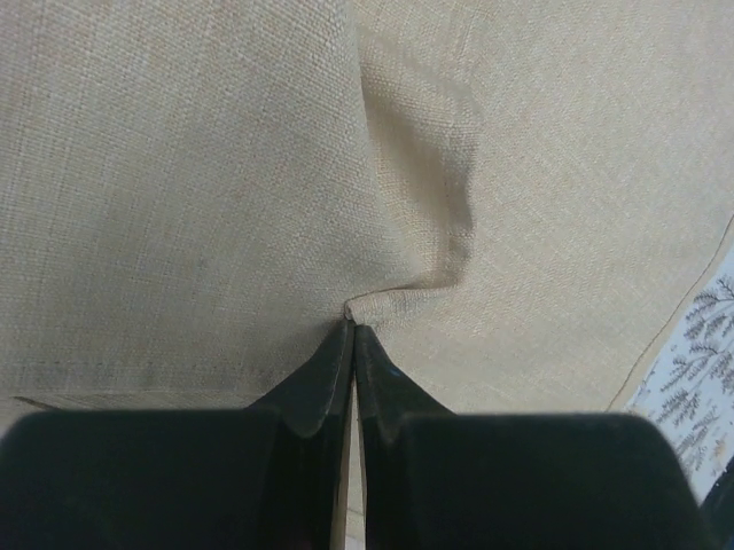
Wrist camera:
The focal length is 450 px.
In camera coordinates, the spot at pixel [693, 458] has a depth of 267 mm.
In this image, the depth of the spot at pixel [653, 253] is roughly 209 mm.
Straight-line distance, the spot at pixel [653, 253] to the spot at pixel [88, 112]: 229 mm.
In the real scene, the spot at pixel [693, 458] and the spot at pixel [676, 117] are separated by 203 mm, point to point.
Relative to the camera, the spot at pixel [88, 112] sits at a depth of 107 mm.
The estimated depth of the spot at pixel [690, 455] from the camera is 265 mm.
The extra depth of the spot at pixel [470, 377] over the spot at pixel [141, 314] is 61 mm.
